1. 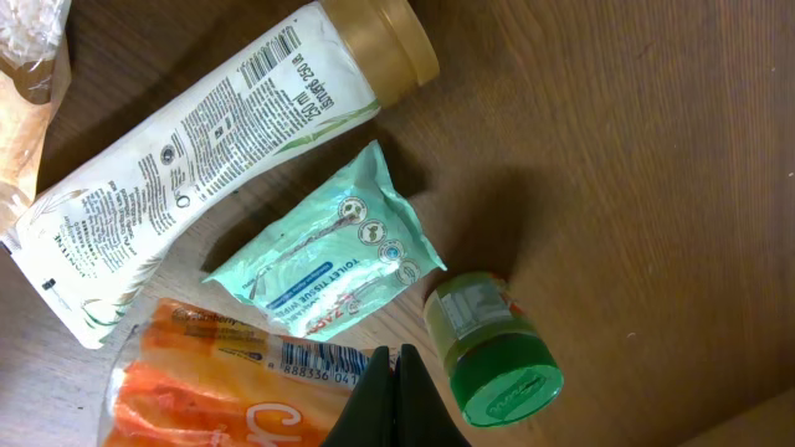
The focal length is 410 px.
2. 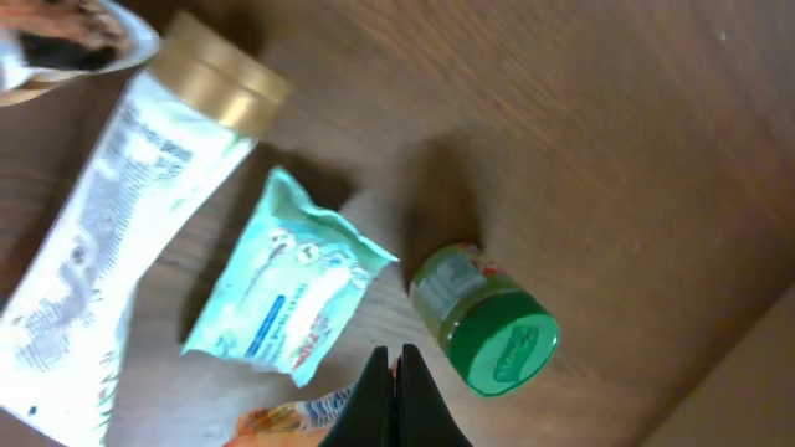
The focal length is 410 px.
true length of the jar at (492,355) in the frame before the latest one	4 inches.
